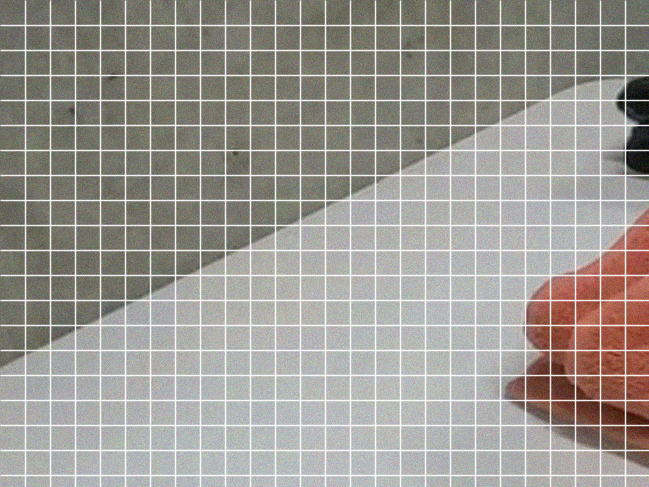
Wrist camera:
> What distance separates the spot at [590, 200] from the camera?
~25.3 inches.
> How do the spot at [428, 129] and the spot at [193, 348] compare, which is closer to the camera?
The spot at [193, 348].
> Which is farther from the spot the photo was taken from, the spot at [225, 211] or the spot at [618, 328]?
The spot at [225, 211].
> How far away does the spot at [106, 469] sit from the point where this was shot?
~19.6 inches.
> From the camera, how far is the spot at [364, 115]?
~32.2 inches.
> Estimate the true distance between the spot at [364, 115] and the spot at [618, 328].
~18.7 inches.
